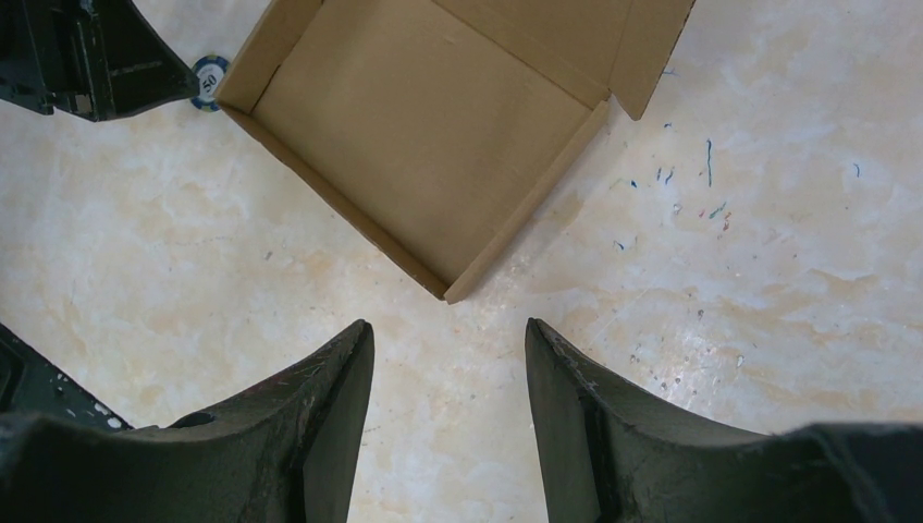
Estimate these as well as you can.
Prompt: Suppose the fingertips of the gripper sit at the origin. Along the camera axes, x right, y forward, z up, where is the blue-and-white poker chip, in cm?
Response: (-17.5, 18.2, 16.0)

